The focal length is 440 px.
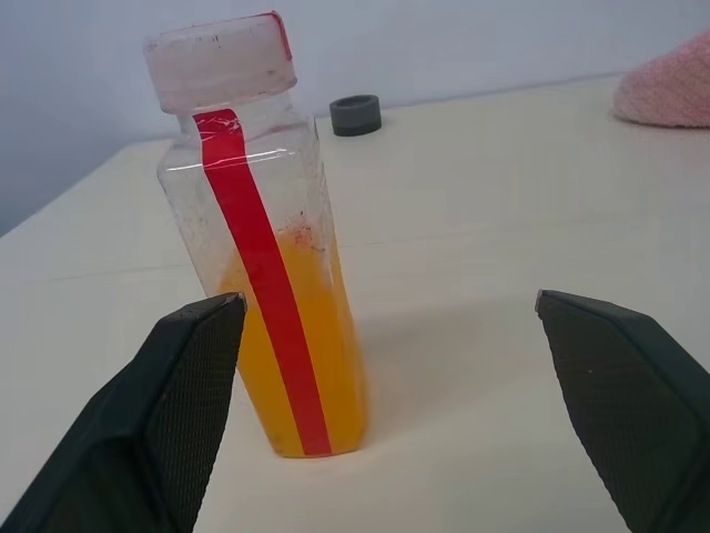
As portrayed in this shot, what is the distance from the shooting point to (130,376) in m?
0.06

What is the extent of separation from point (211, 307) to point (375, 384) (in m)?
0.14

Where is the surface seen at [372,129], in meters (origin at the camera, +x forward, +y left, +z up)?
(0.548, -0.018, 0.171)

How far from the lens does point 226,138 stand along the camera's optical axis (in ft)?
0.40

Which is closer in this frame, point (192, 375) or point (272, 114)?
point (192, 375)

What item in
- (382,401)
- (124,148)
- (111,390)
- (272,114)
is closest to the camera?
(111,390)

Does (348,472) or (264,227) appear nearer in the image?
(264,227)

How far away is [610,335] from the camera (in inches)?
2.94

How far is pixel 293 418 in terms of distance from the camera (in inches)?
6.72

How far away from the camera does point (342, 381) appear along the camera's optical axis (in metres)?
0.17

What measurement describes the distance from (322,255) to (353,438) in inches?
3.43

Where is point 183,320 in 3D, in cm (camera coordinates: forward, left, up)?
(7.7, 3.1, -1.0)

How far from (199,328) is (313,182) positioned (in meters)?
0.07

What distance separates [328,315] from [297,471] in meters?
0.07

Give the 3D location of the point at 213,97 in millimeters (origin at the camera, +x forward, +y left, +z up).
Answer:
(114, 38, 44)

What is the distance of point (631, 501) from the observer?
0.232 ft

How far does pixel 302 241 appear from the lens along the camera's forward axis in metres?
0.13

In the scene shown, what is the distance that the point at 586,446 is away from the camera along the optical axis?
0.09 meters

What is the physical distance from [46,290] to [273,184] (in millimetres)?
302

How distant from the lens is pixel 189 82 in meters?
0.11

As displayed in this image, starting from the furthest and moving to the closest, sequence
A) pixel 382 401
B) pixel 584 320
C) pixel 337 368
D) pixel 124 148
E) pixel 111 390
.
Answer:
pixel 124 148 → pixel 382 401 → pixel 337 368 → pixel 584 320 → pixel 111 390

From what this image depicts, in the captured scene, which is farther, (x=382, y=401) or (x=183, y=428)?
(x=382, y=401)

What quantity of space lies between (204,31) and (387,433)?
161 mm
